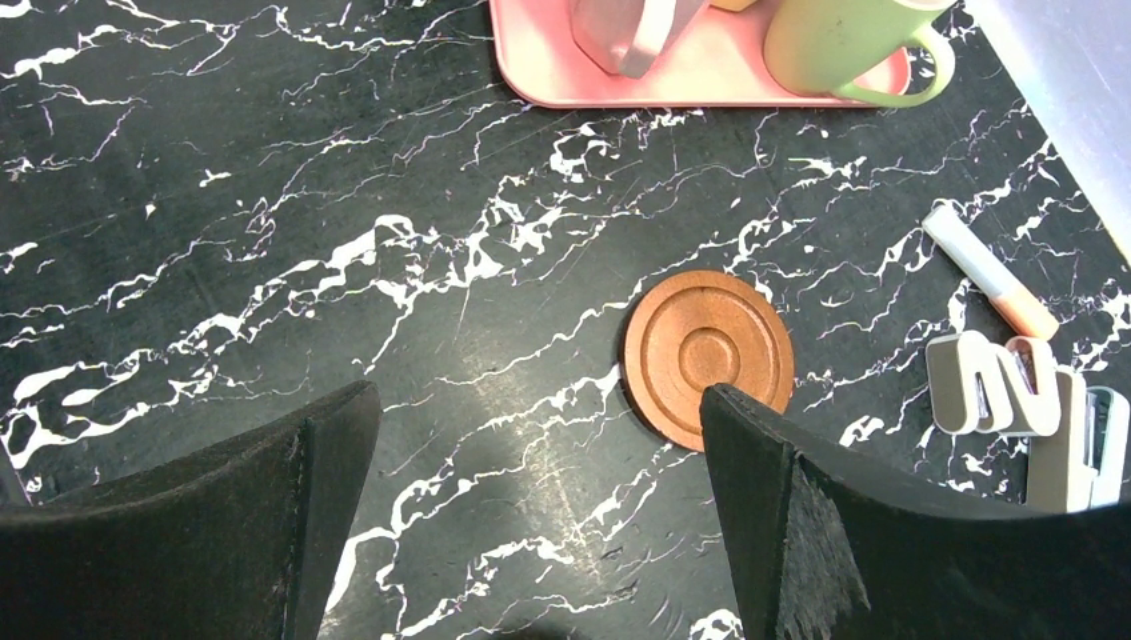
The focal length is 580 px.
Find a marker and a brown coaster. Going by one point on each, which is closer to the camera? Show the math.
Marker: at (1026, 314), depth: about 39.5 cm
Brown coaster: at (704, 336), depth: about 35.0 cm
Depths: 35.0 < 39.5
Closer: brown coaster
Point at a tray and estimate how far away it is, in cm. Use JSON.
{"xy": [708, 72], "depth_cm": 38.9}
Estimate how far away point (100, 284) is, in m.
0.287
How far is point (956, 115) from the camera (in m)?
0.442
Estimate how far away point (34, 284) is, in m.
0.281
